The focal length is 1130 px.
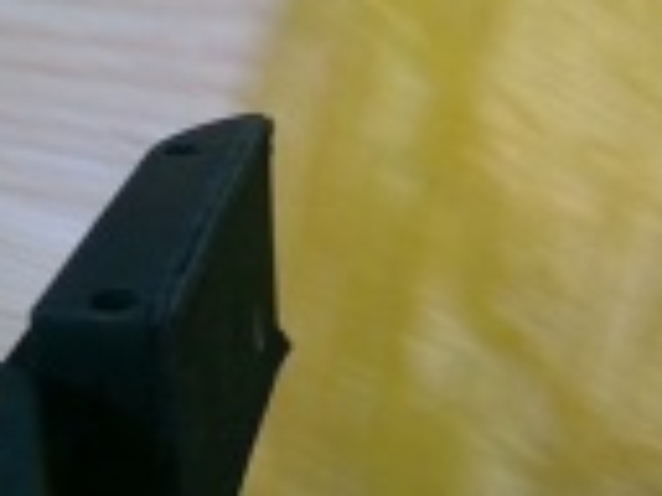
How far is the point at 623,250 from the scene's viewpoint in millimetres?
140

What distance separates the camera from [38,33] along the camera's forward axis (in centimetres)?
16.8

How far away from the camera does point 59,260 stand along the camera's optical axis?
149mm

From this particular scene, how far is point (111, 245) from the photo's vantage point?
7.9 cm

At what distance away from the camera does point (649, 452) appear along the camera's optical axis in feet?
0.409

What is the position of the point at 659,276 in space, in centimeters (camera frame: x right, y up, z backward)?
(4.1, -0.4, -13.7)

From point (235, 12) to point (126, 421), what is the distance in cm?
10.7

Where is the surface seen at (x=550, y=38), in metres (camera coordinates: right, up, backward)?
(0.032, 0.031, -0.160)

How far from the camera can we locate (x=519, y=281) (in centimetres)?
13.6

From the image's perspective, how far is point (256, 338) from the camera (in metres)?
0.096

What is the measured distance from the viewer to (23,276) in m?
0.148

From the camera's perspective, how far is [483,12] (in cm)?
16.2

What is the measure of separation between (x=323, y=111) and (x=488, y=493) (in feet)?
0.190

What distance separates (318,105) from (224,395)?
7.8 cm

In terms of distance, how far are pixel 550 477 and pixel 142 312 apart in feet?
0.226

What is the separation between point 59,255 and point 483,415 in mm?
59

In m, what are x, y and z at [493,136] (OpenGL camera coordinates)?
(0.022, 0.015, -0.146)
